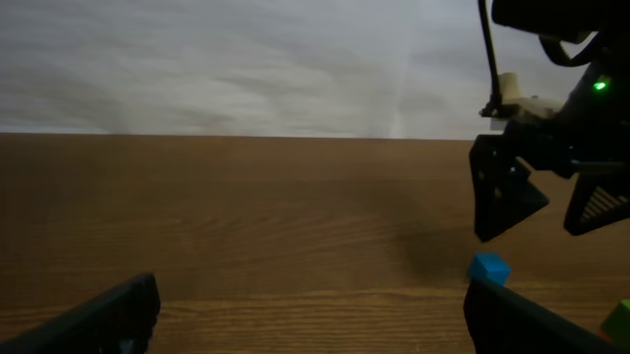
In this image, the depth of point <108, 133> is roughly 0.585 m.
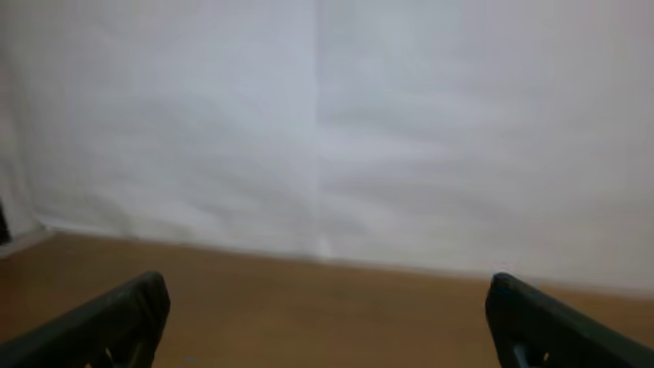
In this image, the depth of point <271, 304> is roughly 0.588 m.
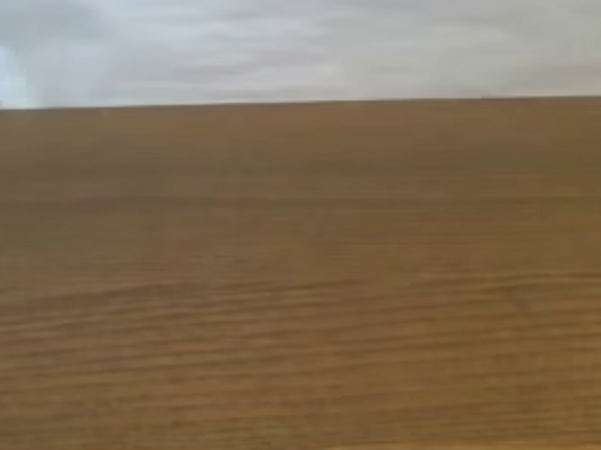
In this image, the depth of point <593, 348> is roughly 0.368 m.
